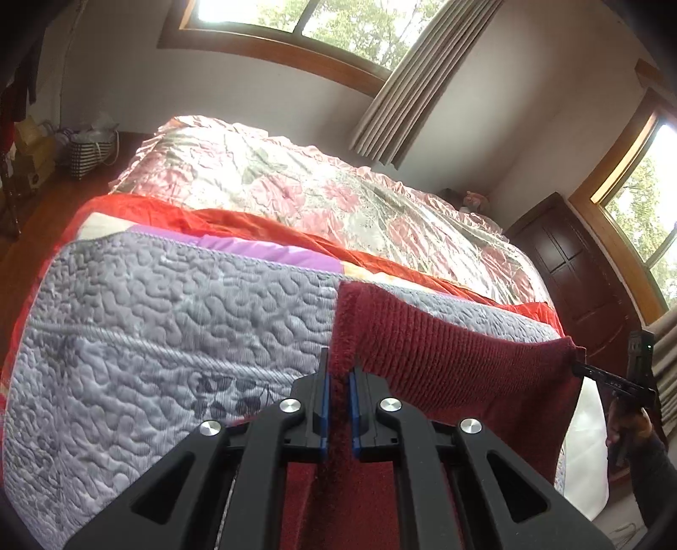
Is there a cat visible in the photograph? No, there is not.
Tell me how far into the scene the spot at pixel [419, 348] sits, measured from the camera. 148 mm
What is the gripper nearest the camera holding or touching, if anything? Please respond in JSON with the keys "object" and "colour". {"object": "knitted fabric item", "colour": "dark red"}
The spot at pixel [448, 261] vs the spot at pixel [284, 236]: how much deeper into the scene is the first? 317 mm
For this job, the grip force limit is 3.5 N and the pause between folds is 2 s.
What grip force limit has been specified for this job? 3.5 N
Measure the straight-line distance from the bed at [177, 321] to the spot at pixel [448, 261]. 966 mm
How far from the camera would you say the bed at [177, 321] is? 232 mm
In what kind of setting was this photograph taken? The photograph was taken in a bedroom.
